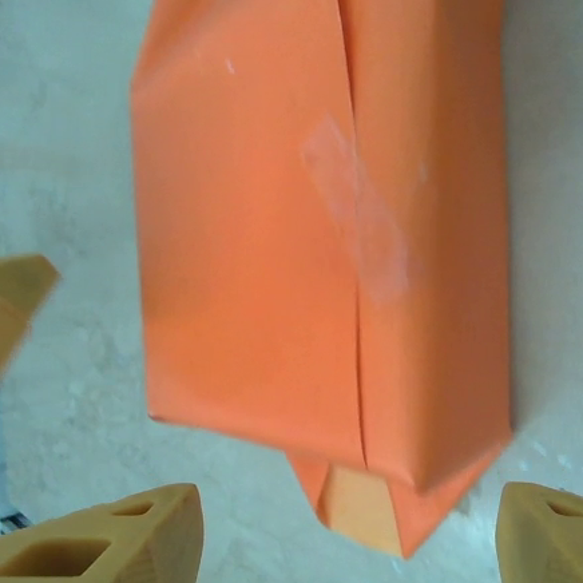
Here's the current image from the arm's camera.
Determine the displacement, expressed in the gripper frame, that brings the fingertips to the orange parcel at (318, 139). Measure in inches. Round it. 0 inches left, 2 inches up, 4 inches forward
